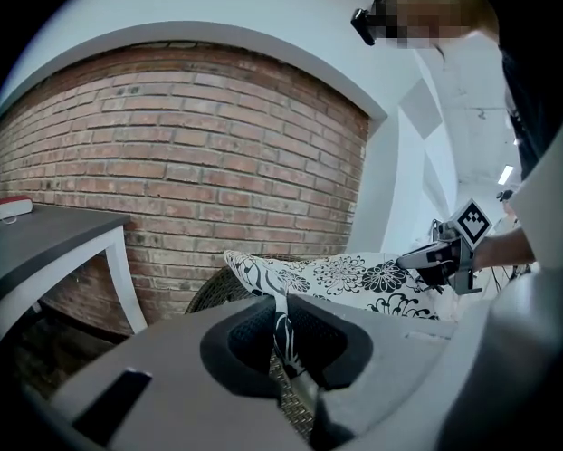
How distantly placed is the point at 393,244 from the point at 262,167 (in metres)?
0.712

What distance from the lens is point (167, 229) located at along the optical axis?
391mm

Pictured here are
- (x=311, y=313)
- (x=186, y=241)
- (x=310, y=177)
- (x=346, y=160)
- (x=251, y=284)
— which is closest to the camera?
(x=311, y=313)

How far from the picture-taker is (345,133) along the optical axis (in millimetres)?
565

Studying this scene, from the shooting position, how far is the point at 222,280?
0.340m

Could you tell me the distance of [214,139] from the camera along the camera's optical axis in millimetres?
386

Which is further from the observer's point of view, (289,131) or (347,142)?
(347,142)

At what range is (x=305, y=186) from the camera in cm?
54.8

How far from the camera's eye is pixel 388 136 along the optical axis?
50.8 cm

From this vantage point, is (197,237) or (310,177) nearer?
(197,237)

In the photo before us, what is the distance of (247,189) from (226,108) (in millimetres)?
303

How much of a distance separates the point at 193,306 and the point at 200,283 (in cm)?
25.7

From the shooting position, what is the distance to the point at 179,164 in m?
0.364

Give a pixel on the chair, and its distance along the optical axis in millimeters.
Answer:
(212,295), 303 millimeters

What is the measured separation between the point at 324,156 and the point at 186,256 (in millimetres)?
686

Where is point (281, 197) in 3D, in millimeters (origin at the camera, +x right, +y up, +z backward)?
(-2, 106, -521)

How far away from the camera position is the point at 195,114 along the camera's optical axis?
340 mm

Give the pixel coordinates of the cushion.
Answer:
[357, 273]

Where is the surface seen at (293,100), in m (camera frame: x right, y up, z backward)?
(0.048, 0.509, -0.442)
